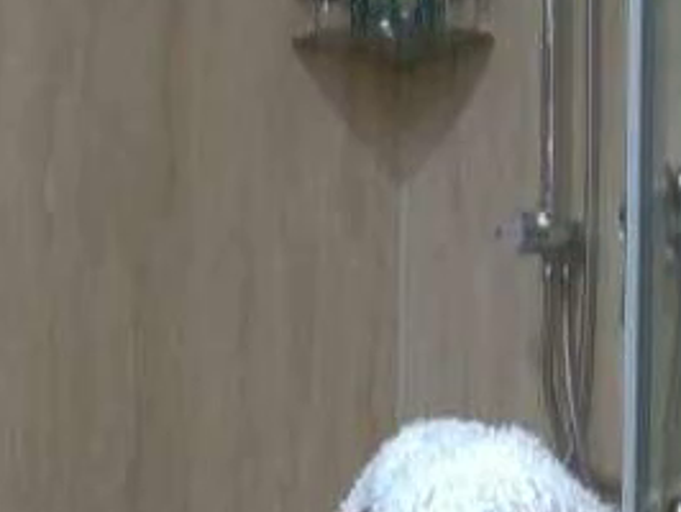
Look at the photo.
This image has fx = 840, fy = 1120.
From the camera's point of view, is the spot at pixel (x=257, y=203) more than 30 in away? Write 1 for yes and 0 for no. 1
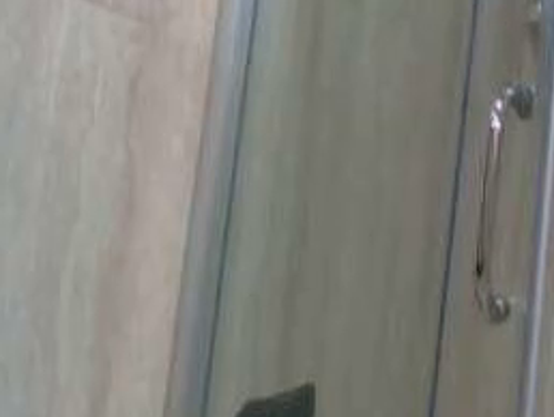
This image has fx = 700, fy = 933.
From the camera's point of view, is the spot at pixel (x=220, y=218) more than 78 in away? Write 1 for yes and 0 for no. 0
